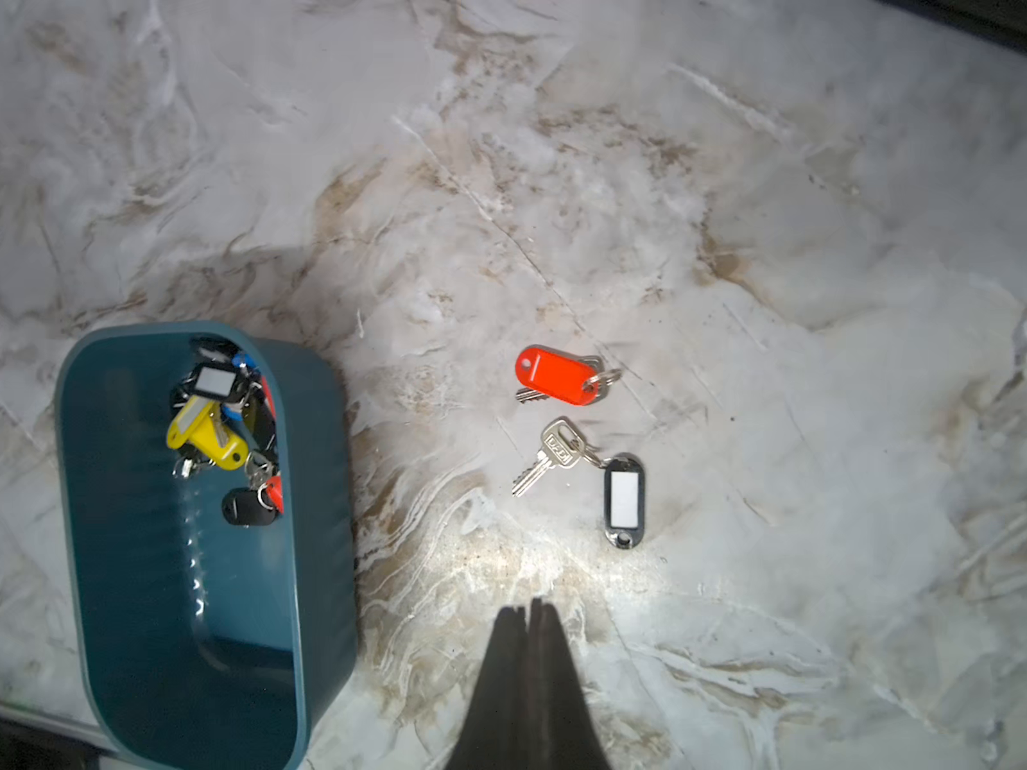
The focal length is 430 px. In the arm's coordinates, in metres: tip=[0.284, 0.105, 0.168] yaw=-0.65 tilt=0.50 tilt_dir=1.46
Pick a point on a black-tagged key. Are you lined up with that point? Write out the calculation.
Black-tagged key: at (625, 474)
Going straight down, the gripper lands at: (605, 470)
Offset right in the image ≈ 0.010 m
Offset up in the image ≈ -0.001 m
Image right, in the arm's axes = (cos(yaw), sin(yaw)) = (cos(-0.65), sin(-0.65)) = (0.796, -0.605)
Image up, in the arm's axes = (-sin(yaw), cos(yaw)) = (0.605, 0.796)
Move = offset right × image right + offset up × image up = 0.010 × (0.796, -0.605) + (-0.001) × (0.605, 0.796) = (0.007, -0.007) m
New position = tip + move = (0.284, 0.105) + (0.007, -0.007) = (0.291, 0.098) m
Distance to move = √(0.007² + (-0.007)²) = 0.010 m
Lined up (within 0.02 m)? 0.010 < 0.02, so yes
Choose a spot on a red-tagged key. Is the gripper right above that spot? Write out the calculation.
Red-tagged key: at (557, 375)
Going straight down, the gripper lands at: (605, 470)
Offset right in the image ≈ -0.027 m
Offset up in the image ≈ 0.049 m
Image right, in the arm's axes = (cos(yaw), sin(yaw)) = (cos(-0.65), sin(-0.65)) = (0.796, -0.605)
Image up, in the arm's axes = (-sin(yaw), cos(yaw)) = (0.605, 0.796)
Move = offset right × image right + offset up × image up = -0.027 × (0.796, -0.605) + 0.049 × (0.605, 0.796) = (0.008, 0.055) m
New position = tip + move = (0.284, 0.105) + (0.008, 0.055) = (0.292, 0.160) m
Distance to move = √(0.008² + 0.055²) = 0.056 m
Lined up (within 0.02 m)? 0.056 ≥ 0.02, so no
